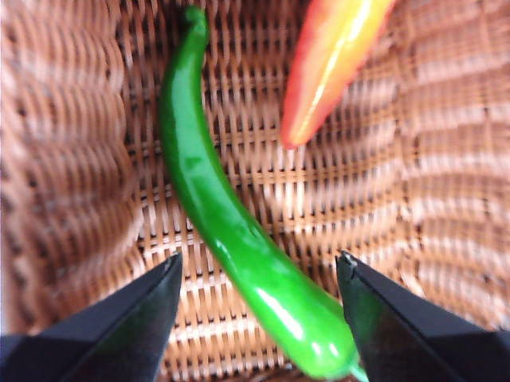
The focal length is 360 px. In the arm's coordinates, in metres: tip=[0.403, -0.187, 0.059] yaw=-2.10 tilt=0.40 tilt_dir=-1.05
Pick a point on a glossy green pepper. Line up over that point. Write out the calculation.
Glossy green pepper: pixel (231, 231)
Going straight down, the gripper lands at: (254, 257)
Gap right in the picture: about -0.009 m
Gap up in the picture: about 0.011 m
Picture right, in the arm's axes = (cos(yaw), sin(yaw)) = (cos(-2.10), sin(-2.10)) = (-0.505, -0.863)
Picture up, in the arm's axes = (-sin(yaw), cos(yaw)) = (0.863, -0.505)
Move = gap right * picture right + gap up * picture up = -0.009 * (-0.505, -0.863) + 0.011 * (0.863, -0.505) = (0.014, 0.002) m
New position = tip + move = (0.403, -0.187) + (0.014, 0.002) = (0.417, -0.185) m
Length of the move = sqrt(0.014^2 + 0.002^2) = 0.014 m
Lined up to begin with (within 0.02 m)? 0.014 < 0.02, so yes
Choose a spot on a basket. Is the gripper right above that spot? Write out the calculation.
Basket: pixel (72, 159)
Going straight down, the gripper lands at: (254, 257)
Gap right in the picture: about -0.065 m
Gap up in the picture: about 0.038 m
Picture right, in the arm's axes = (cos(yaw), sin(yaw)) = (cos(-2.10), sin(-2.10)) = (-0.505, -0.863)
Picture up, in the arm's axes = (-sin(yaw), cos(yaw)) = (0.863, -0.505)
Move = gap right * picture right + gap up * picture up = -0.065 * (-0.505, -0.863) + 0.038 * (0.863, -0.505) = (0.066, 0.037) m
New position = tip + move = (0.403, -0.187) + (0.066, 0.037) = (0.469, -0.150) m
Length of the move = sqrt(0.066^2 + 0.037^2) = 0.076 m
Lined up (within 0.02 m)? 0.076 >= 0.02, so no
